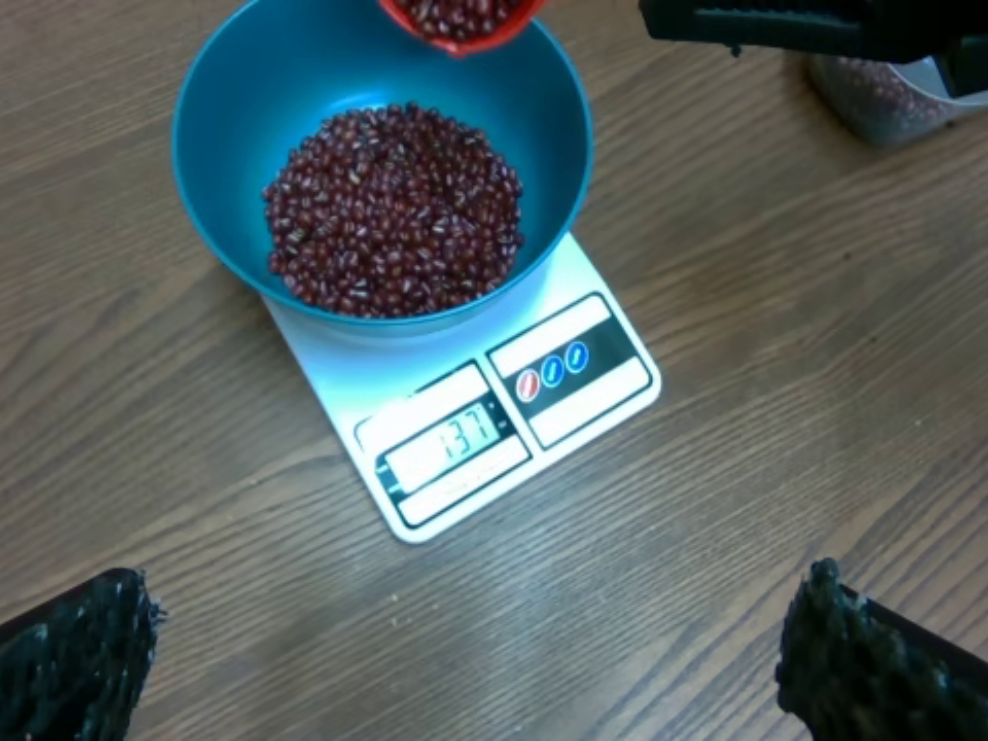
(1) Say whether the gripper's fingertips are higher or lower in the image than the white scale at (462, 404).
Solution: The gripper's fingertips are lower in the image.
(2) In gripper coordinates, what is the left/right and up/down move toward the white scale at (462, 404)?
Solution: The gripper should go 0.008 m left and 0.083 m down.
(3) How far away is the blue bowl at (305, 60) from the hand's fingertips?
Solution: About 0.296 m straight-line.
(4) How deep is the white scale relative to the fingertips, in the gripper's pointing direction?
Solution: 0.211 m ahead.
